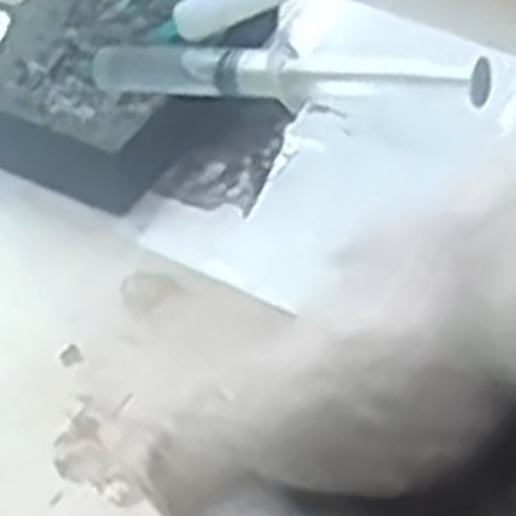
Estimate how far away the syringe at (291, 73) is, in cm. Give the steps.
Edges: (92, 70), (492, 88)
Physical size ≈ 13.8 cm
Apparent size = √((492 - 92)² + (88 - 70)²) = 400 px
Focal length ≈ 1290 px
Depth = focal length × physical size / apparent size = 1290 × 13.8 / 400 = 44.5 cm
